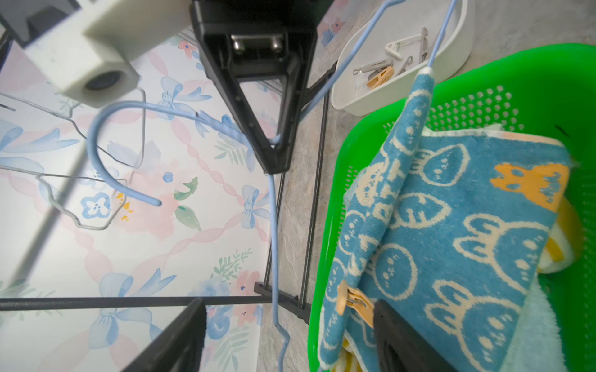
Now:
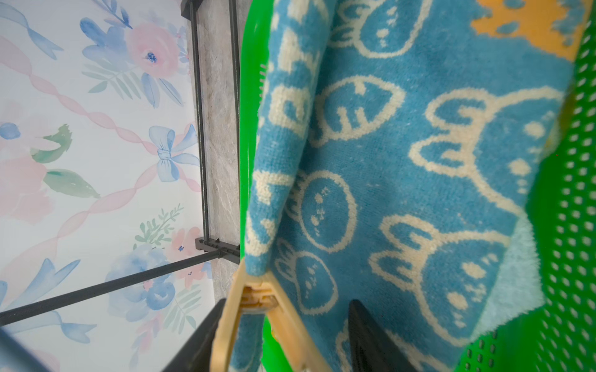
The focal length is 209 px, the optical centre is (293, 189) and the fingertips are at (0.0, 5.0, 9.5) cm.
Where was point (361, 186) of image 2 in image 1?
[420, 258]
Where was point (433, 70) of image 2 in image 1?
[468, 199]
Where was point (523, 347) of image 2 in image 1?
out of view
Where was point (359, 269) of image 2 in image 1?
[417, 314]
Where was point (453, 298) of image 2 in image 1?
[483, 340]
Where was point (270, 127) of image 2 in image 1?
[372, 217]
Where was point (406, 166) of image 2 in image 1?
[451, 250]
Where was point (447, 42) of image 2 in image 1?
[476, 187]
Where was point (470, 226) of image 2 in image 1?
[492, 294]
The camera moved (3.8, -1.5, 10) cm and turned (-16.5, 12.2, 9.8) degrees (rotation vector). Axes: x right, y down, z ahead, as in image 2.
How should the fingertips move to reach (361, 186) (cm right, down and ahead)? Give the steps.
Match in image 1: (420, 258)
Lens distortion: small, but non-square pixels can throw off triangulation
Depth ≈ 11.6 cm
Right of the camera = (x - centre x) × depth / focal length = (361 - 293) × 11.6 / 209 = 3.8 cm
Down from the camera = (y - centre y) × depth / focal length = (186 - 189) × 11.6 / 209 = -0.2 cm
From the fingertips = (right, down, depth) - fingertips = (3.8, -0.2, 11.6) - (0.0, 5.0, 9.5) = (3.8, -5.2, 2.1) cm
Between the fingers? no
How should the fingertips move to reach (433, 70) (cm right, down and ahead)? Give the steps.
Match in image 1: (468, 199)
Lens distortion: small, but non-square pixels can throw off triangulation
Depth ≈ 10.2 cm
Right of the camera ≈ 6.8 cm
Down from the camera ≈ -5.5 cm
From the fingertips = (right, down, depth) - fingertips = (6.8, -5.5, 10.2) - (0.0, 5.0, 9.5) = (6.8, -10.5, 0.7) cm
Between the fingers? no
